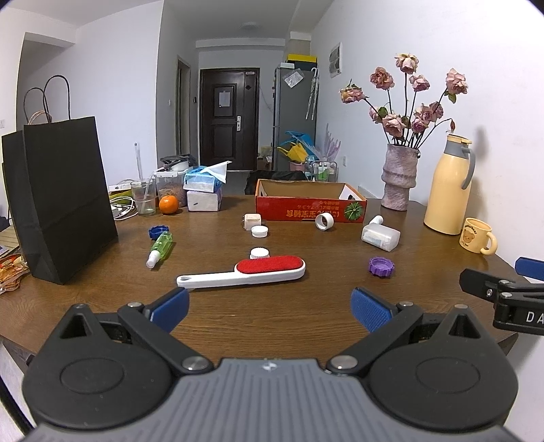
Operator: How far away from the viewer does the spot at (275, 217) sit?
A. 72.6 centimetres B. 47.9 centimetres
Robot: A
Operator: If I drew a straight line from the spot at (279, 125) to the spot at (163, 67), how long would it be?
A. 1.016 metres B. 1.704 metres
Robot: B
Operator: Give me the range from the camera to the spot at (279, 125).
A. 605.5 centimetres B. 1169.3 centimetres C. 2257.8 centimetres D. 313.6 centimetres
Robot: D
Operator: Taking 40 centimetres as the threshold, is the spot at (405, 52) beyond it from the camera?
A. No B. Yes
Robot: B
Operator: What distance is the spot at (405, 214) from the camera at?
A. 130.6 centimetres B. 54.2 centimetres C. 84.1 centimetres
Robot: C
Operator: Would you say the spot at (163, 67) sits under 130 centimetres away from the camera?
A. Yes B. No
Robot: B
